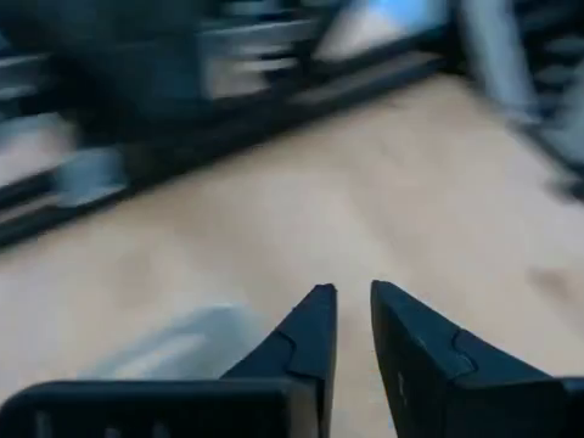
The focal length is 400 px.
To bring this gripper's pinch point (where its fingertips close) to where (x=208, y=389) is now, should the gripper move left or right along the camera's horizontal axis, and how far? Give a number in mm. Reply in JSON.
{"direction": "left", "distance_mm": 24}

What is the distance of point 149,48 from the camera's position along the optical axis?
0.142 meters

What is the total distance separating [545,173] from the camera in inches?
13.13

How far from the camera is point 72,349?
321mm

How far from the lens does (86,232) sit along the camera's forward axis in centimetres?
38.4

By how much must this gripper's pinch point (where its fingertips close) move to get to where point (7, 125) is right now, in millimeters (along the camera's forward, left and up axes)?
(48, 125, 56)

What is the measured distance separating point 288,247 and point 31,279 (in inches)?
9.33

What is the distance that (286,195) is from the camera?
0.369m

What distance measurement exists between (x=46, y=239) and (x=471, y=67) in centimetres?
46.9

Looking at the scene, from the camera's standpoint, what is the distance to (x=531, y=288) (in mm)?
282

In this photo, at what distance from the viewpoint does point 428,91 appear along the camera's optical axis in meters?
0.414

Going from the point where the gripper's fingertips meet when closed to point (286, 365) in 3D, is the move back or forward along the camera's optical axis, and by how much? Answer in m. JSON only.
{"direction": "back", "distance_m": 0.046}

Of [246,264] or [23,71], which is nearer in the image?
[23,71]

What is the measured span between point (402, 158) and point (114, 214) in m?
0.281

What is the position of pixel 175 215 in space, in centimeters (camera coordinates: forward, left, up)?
(37.9, 10.9, 0.3)

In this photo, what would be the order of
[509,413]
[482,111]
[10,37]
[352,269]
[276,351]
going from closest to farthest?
[509,413], [276,351], [10,37], [352,269], [482,111]

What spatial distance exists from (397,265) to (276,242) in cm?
10.4

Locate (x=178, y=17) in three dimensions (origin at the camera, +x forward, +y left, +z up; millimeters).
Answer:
(138, 39, 69)

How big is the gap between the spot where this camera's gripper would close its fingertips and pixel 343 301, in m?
0.201

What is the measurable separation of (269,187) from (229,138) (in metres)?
0.069

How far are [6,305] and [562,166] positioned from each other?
0.505 m

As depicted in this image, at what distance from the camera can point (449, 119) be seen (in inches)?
15.24

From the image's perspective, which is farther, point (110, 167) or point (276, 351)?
point (110, 167)

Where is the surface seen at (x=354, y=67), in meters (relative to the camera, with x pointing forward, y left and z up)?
(0.430, -0.069, 0.166)

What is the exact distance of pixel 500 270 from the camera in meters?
0.294

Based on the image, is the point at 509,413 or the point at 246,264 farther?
the point at 246,264

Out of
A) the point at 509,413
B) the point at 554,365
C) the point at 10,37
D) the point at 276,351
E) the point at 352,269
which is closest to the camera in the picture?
the point at 509,413
